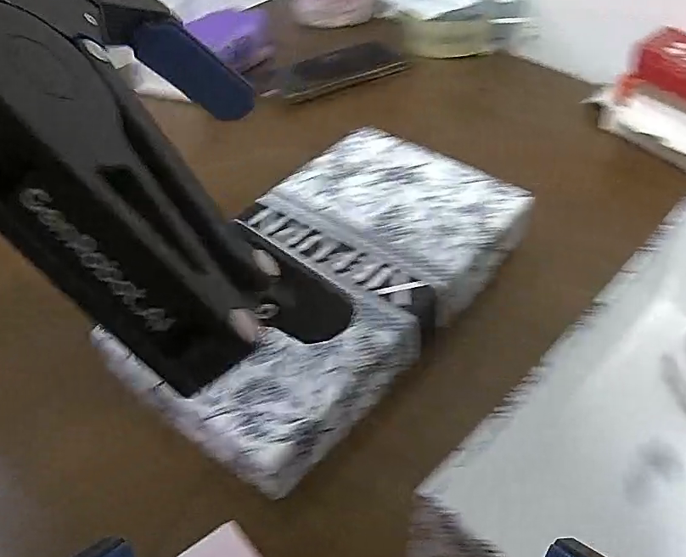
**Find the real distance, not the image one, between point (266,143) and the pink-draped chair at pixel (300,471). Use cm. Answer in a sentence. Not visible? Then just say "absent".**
absent

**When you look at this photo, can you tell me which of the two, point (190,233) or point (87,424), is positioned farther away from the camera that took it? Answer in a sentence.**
I'd go with point (87,424).

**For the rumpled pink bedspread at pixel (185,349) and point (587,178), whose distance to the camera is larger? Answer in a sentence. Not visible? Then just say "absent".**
absent

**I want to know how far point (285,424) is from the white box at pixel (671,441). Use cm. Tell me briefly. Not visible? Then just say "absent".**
About 23 cm, straight-line.

